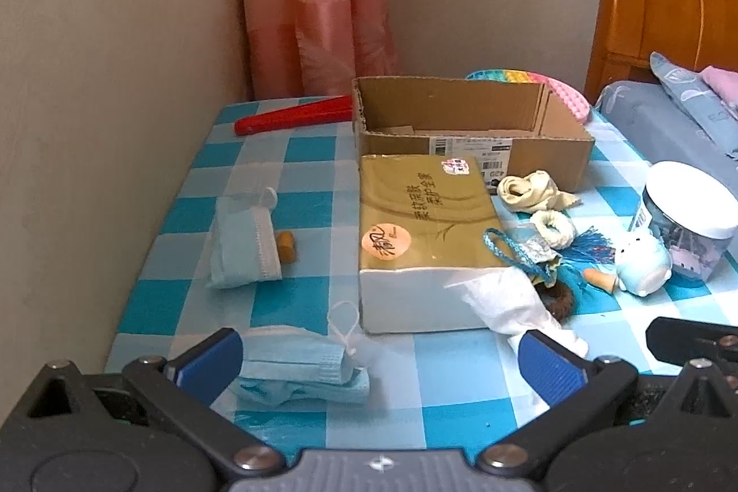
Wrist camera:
To get the blue checked cloth @ x=441, y=390 over to the blue face mask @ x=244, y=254, would it have to go right or left in the image?
left
Given a maximum jaw aperture of 10 cm, is the cardboard box @ x=428, y=213 narrow enough to be grasped between the jaws? True or false?
true
Moving the cardboard box @ x=428, y=213 toward the blue face mask: is that a move to the left or to the right in this view?
left
